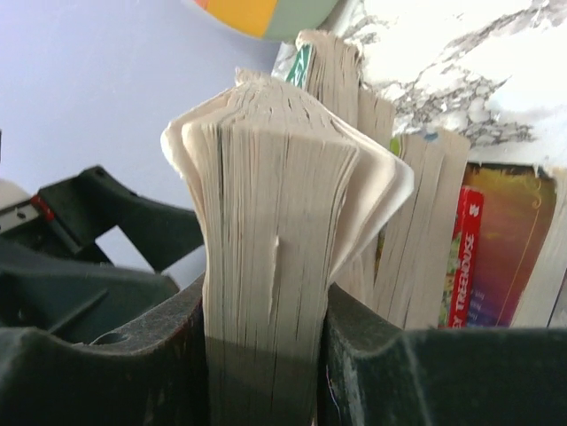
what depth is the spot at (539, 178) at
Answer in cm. In camera coordinates, the spot at (539, 178) has a depth of 20.6 cm.
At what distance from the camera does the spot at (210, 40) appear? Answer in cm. The camera sees the spot at (210, 40) at a depth of 71.6 cm.
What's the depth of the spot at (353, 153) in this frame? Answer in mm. The distance from the camera to the spot at (353, 153) is 85 mm.
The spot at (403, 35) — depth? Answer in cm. From the lens, the spot at (403, 35) is about 40.5 cm away.
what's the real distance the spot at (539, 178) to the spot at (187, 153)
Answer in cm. The spot at (187, 153) lies at a distance from the spot at (539, 178) of about 20.0 cm.
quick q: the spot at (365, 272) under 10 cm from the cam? No.
